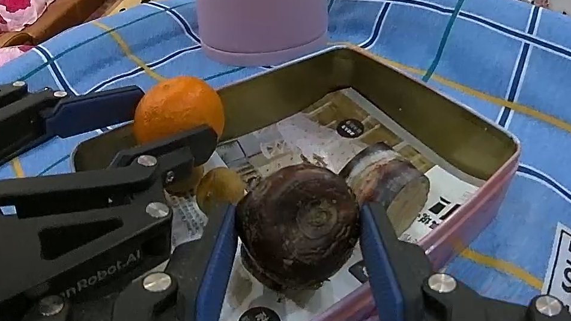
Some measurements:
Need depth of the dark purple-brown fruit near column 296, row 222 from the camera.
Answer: 11.0 cm
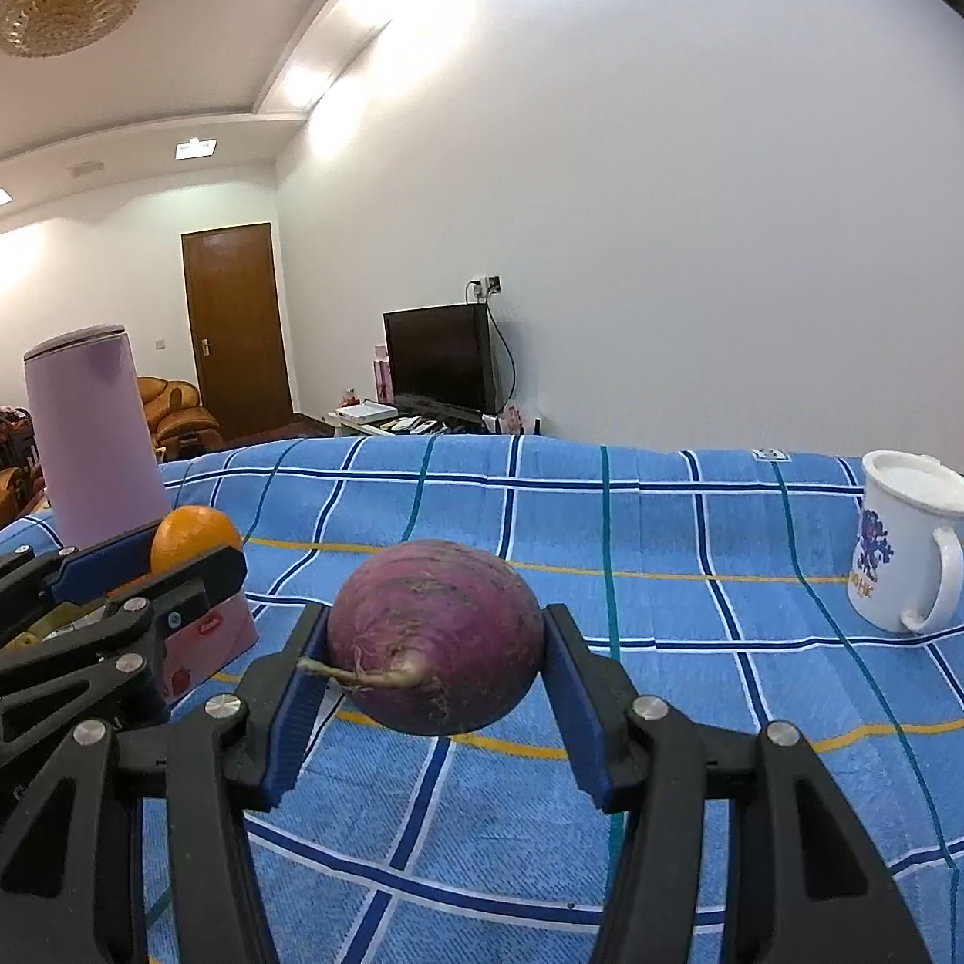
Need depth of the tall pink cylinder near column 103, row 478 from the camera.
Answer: 37.5 cm
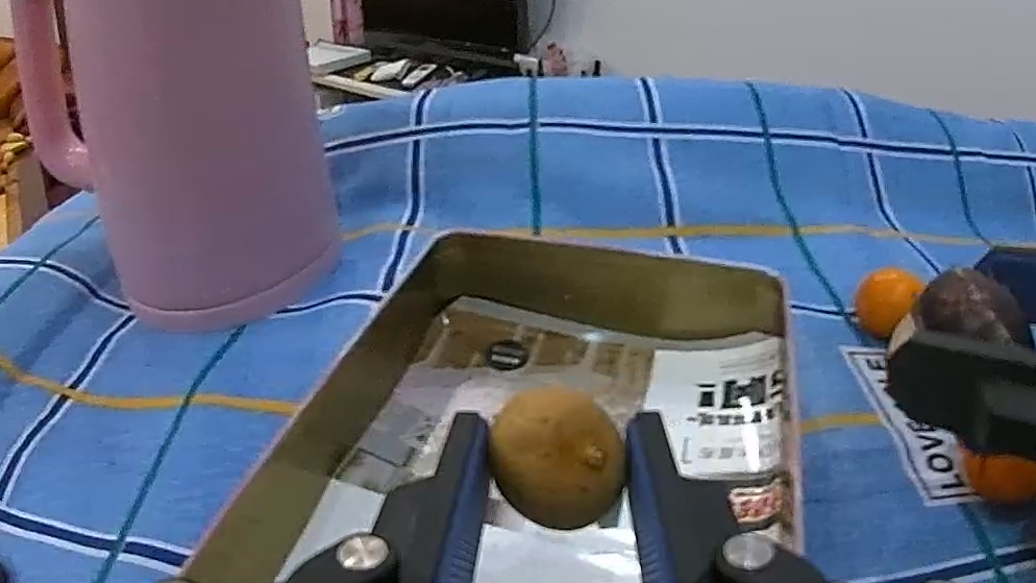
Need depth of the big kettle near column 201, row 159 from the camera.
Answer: 25.6 cm
